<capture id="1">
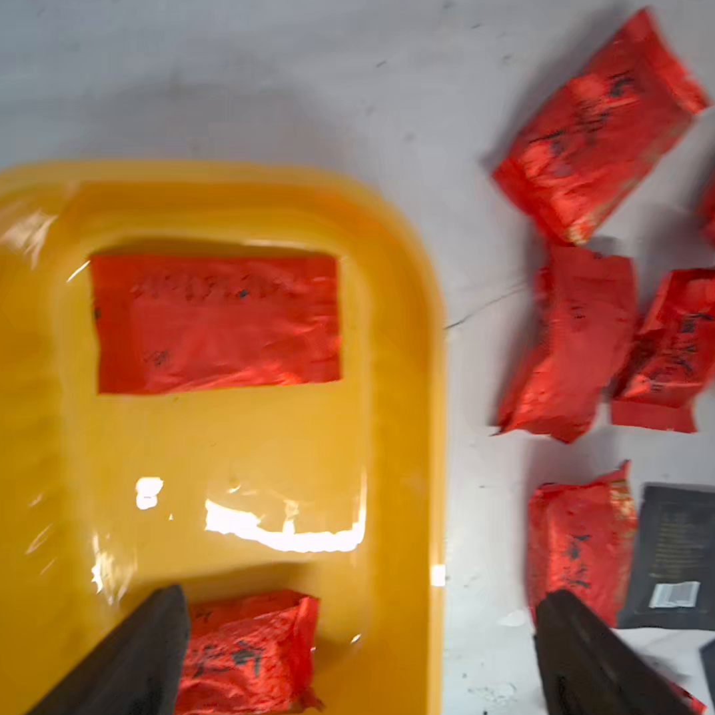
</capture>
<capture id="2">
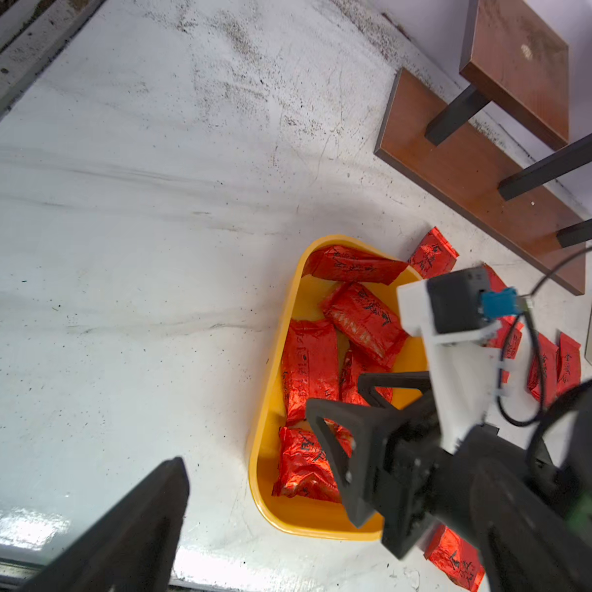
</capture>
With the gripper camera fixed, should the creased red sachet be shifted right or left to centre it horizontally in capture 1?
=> left
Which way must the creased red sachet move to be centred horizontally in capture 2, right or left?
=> left
